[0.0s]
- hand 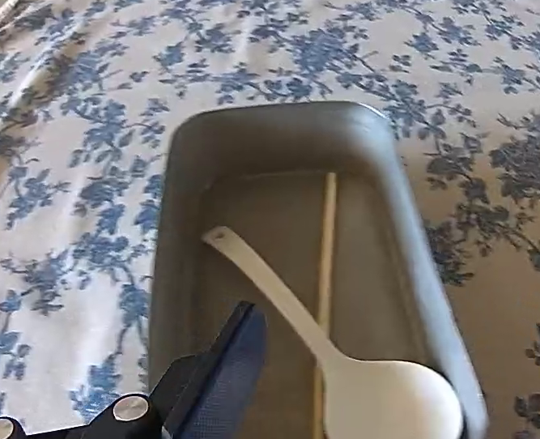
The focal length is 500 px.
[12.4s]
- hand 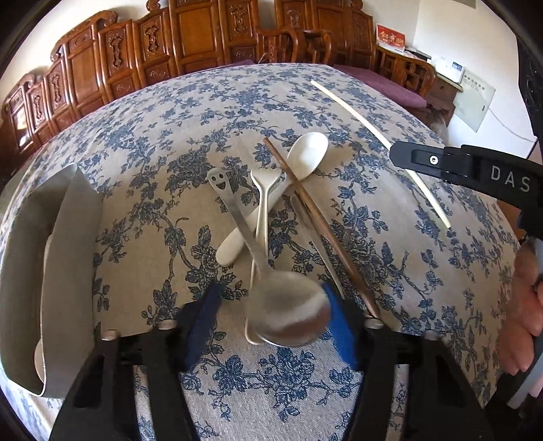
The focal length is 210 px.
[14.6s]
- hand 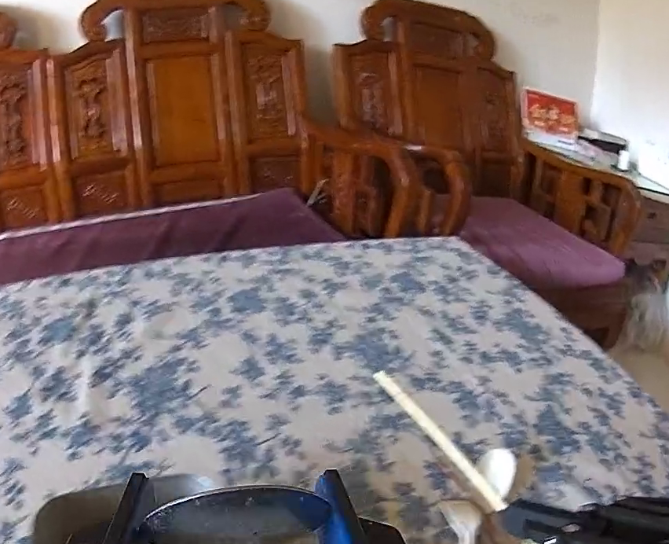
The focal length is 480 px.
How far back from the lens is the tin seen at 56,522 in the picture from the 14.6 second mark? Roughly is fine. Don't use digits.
Two hundred thirty-four millimetres

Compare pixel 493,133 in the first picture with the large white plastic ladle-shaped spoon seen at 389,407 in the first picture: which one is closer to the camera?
The large white plastic ladle-shaped spoon seen at 389,407 in the first picture

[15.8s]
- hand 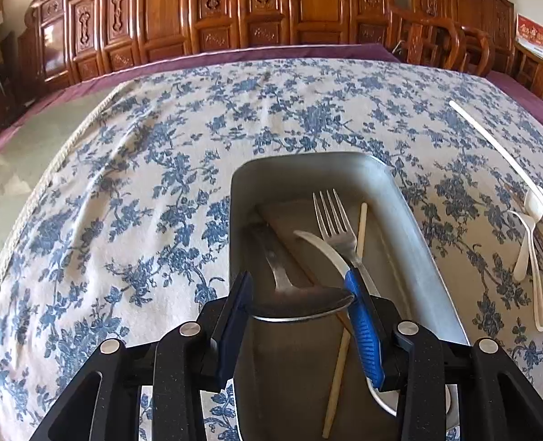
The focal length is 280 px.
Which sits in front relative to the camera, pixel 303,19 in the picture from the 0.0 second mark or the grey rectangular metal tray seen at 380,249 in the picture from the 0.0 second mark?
The grey rectangular metal tray seen at 380,249 in the picture from the 0.0 second mark

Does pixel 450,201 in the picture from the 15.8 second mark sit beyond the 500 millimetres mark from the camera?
No

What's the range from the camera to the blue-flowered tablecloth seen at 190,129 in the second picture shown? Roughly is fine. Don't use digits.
Two hundred thirty-eight millimetres

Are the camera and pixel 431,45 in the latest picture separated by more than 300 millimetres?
Yes

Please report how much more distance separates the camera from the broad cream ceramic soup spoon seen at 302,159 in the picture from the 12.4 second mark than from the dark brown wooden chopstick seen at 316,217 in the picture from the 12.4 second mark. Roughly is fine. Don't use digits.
Twenty-nine millimetres

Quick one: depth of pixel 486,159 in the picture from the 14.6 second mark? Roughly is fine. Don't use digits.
One thousand six hundred fourteen millimetres

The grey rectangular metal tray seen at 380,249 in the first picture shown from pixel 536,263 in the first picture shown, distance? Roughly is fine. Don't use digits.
Ninety-two millimetres

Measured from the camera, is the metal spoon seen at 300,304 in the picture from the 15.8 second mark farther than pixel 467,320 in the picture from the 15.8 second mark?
No

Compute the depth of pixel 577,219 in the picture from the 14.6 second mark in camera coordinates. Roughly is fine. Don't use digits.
One thousand four hundred six millimetres

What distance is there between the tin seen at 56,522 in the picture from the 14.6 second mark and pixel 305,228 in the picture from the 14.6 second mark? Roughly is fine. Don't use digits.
Nine hundred forty-two millimetres

